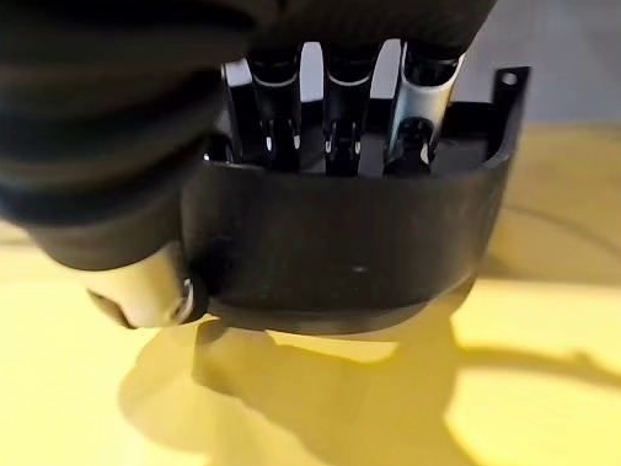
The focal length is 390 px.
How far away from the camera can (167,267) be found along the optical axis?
0.334ft

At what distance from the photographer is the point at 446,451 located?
0.130 meters

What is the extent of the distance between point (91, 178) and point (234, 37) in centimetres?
3.1

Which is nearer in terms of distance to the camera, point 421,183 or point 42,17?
point 42,17

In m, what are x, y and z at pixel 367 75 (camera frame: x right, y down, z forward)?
(0.021, -0.058, 0.142)

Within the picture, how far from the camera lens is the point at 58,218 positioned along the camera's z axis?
65 millimetres

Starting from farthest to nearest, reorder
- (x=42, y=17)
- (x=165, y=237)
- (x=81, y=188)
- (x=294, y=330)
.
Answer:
1. (x=294, y=330)
2. (x=165, y=237)
3. (x=81, y=188)
4. (x=42, y=17)

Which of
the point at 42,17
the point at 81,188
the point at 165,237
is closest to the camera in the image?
the point at 42,17

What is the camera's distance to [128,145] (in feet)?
0.191

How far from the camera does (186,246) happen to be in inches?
4.80

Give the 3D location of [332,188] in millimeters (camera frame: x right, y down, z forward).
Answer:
(6, -12, 103)

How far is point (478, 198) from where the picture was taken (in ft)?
0.371

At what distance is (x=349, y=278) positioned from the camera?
4.63 inches

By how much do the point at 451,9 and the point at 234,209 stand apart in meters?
0.073

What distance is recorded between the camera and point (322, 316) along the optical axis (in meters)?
0.130

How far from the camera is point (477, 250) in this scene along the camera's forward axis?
0.137 m

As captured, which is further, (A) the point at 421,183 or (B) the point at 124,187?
(A) the point at 421,183

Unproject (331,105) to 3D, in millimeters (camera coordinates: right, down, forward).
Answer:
(9, -54, 163)

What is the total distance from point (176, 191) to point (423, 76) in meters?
0.087

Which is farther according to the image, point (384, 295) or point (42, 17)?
point (384, 295)

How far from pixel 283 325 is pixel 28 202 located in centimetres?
11.3

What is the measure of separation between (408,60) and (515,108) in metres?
0.074
